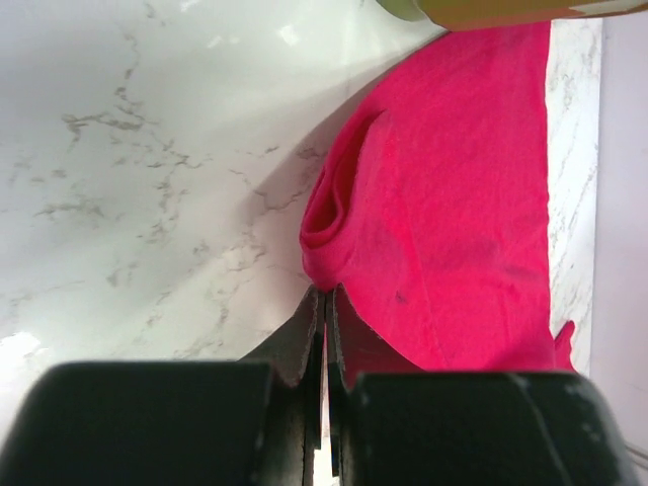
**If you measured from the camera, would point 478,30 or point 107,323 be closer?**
Point 107,323

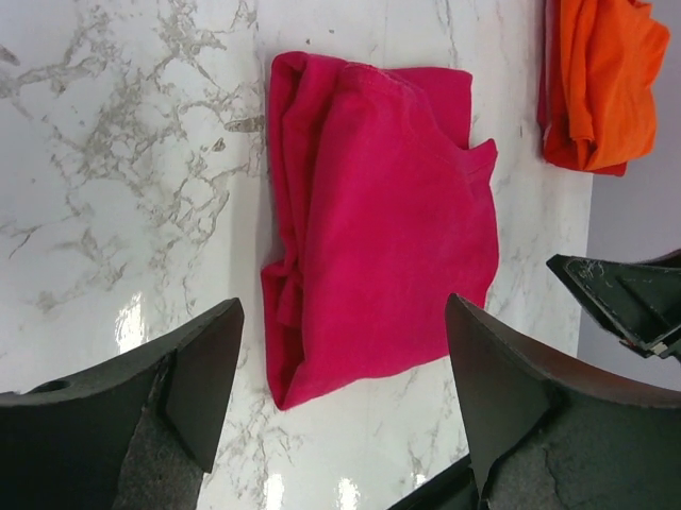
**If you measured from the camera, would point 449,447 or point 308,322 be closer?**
Point 308,322

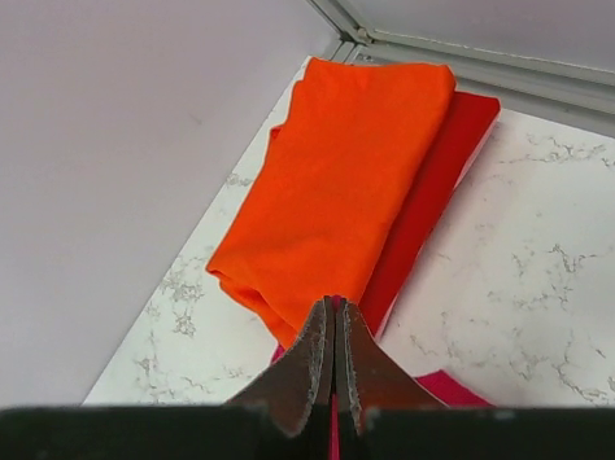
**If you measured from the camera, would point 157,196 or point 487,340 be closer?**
Point 487,340

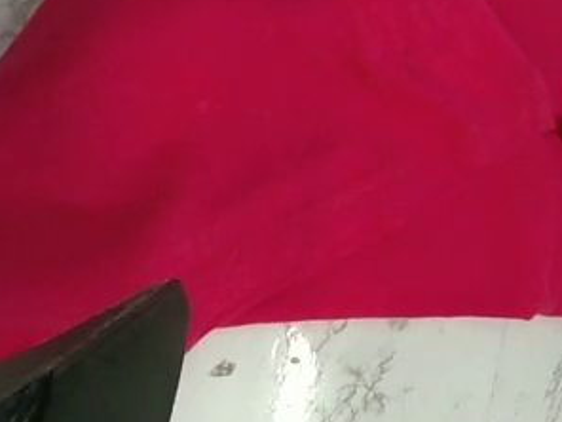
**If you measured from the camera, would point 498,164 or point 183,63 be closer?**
Point 183,63

